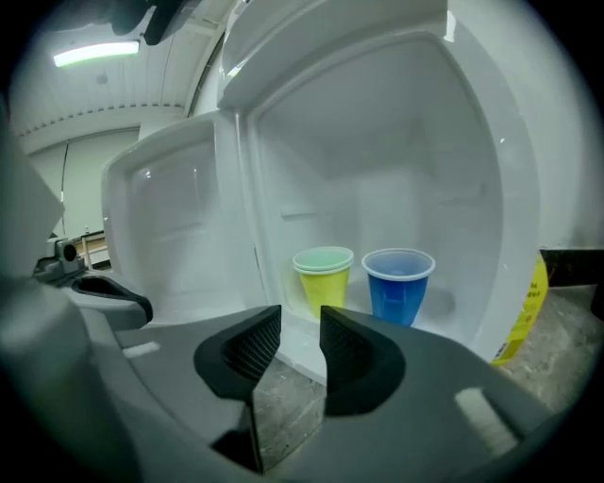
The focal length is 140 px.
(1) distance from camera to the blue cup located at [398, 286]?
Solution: 10.8 centimeters
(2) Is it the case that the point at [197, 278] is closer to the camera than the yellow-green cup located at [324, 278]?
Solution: Nope
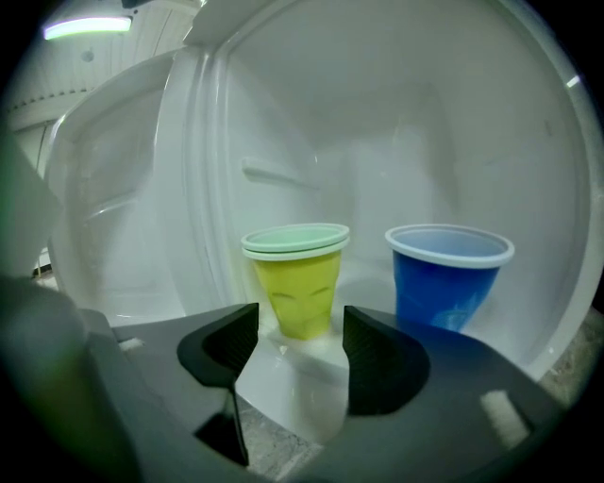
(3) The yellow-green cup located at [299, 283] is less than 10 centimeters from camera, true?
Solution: Yep
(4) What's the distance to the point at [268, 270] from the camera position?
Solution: 8.1 centimeters
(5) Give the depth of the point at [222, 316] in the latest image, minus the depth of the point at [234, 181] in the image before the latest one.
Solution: -10.8 centimeters
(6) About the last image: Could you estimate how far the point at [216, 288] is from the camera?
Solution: 10.7 centimeters
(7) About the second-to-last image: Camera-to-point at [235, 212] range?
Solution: 17.9 centimeters
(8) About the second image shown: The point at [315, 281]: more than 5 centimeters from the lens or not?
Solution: Yep
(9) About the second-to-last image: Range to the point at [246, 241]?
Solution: 18.5 centimeters
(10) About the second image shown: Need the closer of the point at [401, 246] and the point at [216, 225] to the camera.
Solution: The point at [401, 246]
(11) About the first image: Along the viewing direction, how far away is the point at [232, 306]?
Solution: 22.2 centimeters
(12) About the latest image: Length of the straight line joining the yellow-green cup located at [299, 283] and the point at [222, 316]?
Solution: 4.7 centimeters
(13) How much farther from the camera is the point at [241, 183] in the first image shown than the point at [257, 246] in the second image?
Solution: 9.8 centimeters
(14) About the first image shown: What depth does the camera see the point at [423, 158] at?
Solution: 16.7 centimeters
